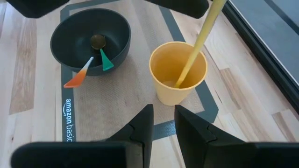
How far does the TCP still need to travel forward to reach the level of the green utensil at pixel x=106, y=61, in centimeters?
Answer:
roughly 14.6 centimeters
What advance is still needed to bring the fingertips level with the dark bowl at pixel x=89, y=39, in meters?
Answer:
roughly 0.253 meters
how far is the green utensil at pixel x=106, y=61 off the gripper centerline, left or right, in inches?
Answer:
left 3.2 inches
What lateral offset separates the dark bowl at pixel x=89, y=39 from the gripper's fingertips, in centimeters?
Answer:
left 14.5 centimeters
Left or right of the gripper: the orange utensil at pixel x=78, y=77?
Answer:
left
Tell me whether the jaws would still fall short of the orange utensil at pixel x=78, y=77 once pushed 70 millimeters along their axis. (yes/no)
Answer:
yes
